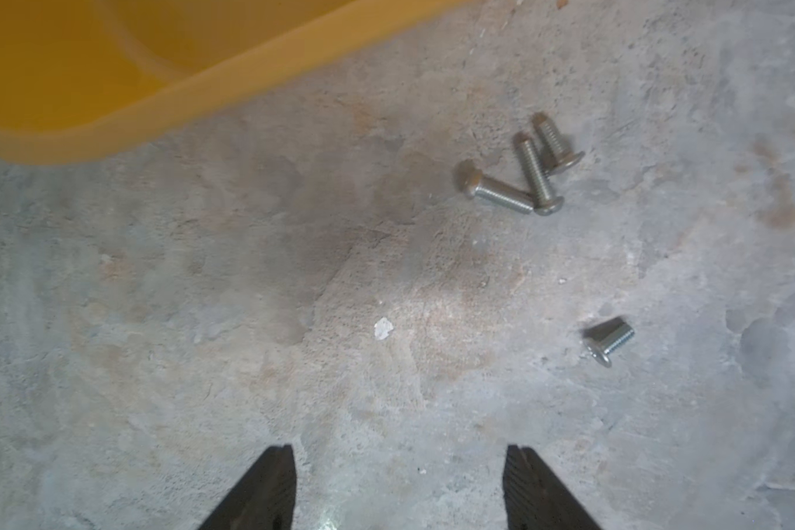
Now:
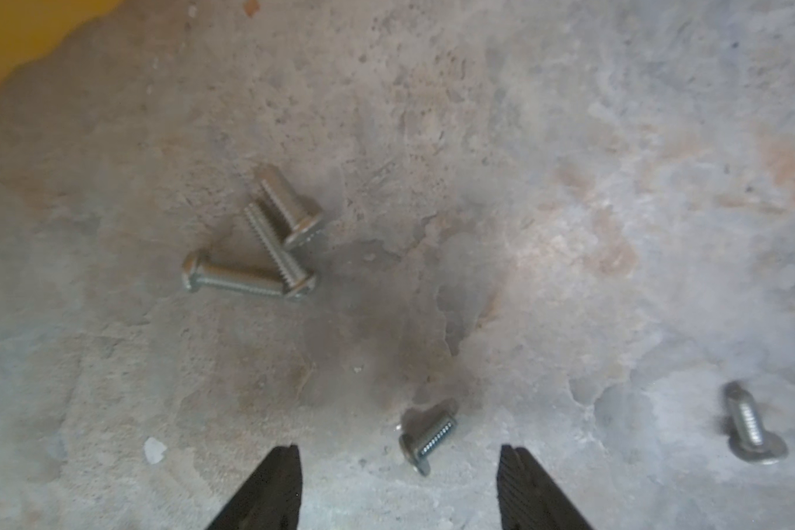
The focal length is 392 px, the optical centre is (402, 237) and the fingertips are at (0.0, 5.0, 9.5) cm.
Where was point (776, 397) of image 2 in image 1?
out of view
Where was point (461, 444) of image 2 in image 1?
[628, 354]
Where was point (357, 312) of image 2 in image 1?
[574, 234]
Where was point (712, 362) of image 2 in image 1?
out of view
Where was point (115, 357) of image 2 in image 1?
[379, 248]
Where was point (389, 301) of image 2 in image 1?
[601, 228]
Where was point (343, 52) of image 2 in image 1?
[618, 40]
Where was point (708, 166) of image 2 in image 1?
out of view
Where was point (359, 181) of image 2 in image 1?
[604, 134]
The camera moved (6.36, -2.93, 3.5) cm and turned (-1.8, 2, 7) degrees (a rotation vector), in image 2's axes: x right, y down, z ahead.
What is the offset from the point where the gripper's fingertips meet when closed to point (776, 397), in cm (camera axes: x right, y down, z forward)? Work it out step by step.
In image 1: out of view, so can't triangulate
Depth ≈ 10.1 cm
Right of the camera ≈ 9.7 cm
Down from the camera ≈ 3.8 cm
Offset = (right, down, depth) - fingertips = (9.7, 3.8, 10.1) - (0.0, 5.0, 9.5) = (9.7, -1.2, 0.6) cm
If I closed now, would that point be between the fingertips? no
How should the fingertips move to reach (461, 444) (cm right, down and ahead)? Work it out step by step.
In image 1: (628, 354)
Lens distortion: small
With the camera's turn undone = (628, 354) rotated by (1.8, -2, -7) degrees = (620, 312)
Disparity in x = 620 - 461 = 159 px
Pixels from centre = 620 - 402 = 218 px
Depth = (focal length * move right - pixels from centre * move ahead) / disparity = (392 * 6.36 - 218 * 3.5) / 159 = (2493.12 - 763) / 159 = 1730.12 / 159 = 10.9 cm
Right of the camera ≈ 1.7 cm
Down from the camera ≈ 5.4 cm
Offset = (right, down, depth) - fingertips = (1.7, 5.4, 10.9) - (0.0, 5.0, 9.5) = (1.7, 0.4, 1.4) cm
If I closed now, would that point be between the fingertips? maybe
